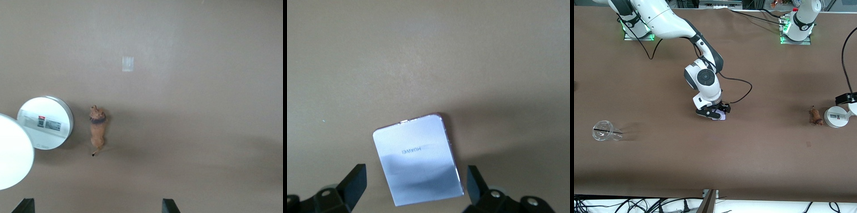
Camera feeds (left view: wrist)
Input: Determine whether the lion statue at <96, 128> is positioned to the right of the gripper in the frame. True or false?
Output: false
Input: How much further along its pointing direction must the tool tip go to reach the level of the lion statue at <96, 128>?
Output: 11.3 in
